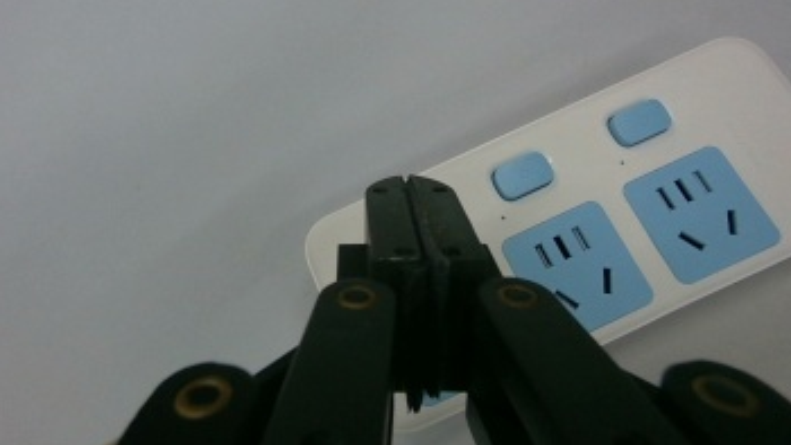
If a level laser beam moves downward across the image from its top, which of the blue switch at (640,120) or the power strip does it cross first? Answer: the blue switch
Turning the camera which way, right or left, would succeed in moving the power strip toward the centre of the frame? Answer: right
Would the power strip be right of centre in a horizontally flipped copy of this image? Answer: no
